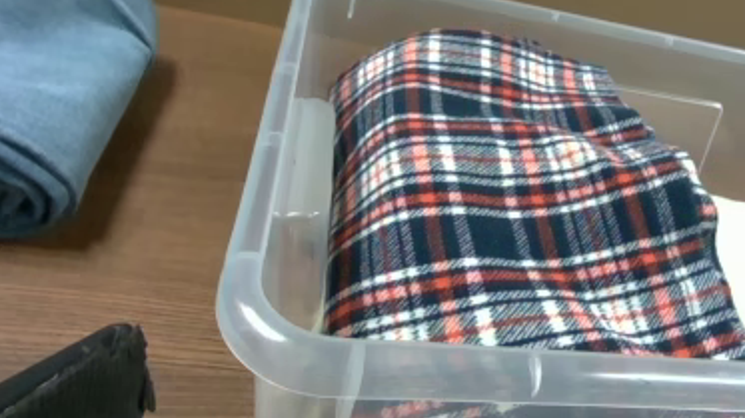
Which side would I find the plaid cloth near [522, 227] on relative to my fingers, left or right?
right
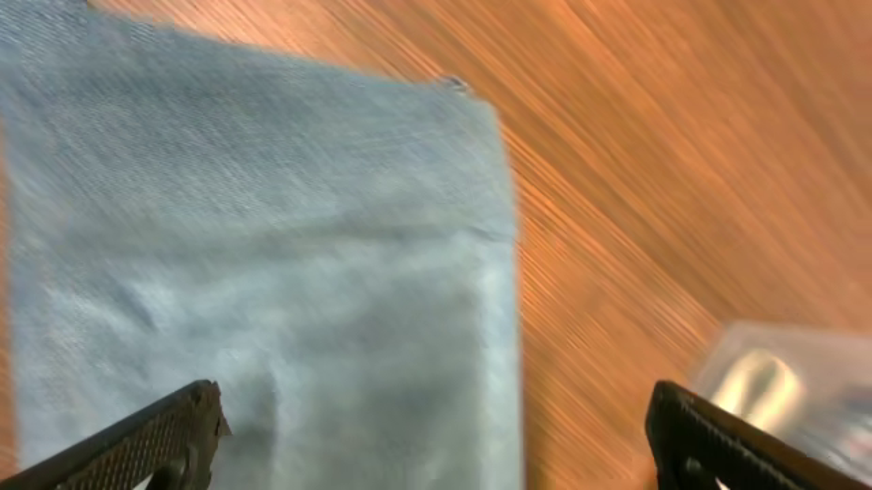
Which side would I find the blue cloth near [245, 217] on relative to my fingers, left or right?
left
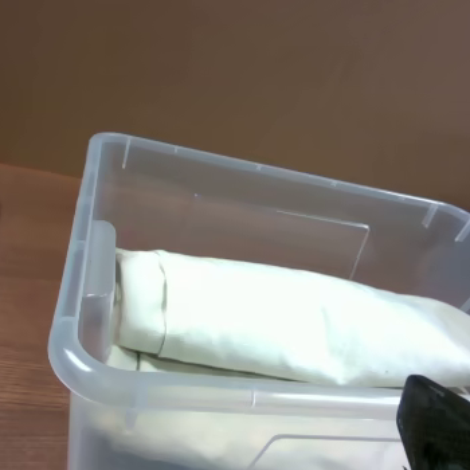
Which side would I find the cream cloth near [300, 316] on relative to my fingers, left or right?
right
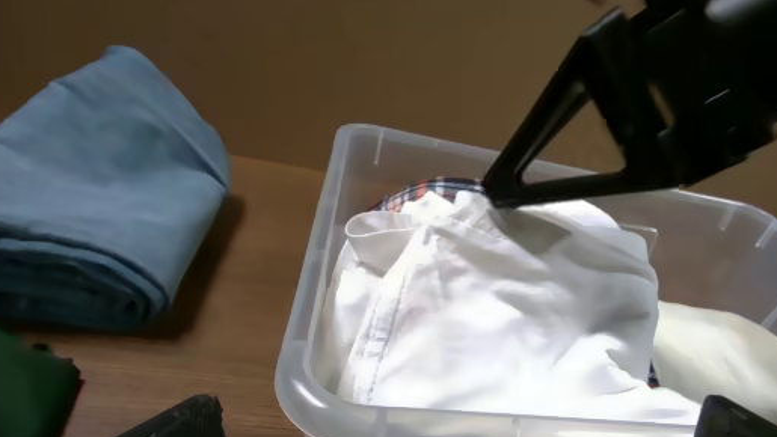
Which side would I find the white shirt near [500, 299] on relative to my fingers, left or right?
right
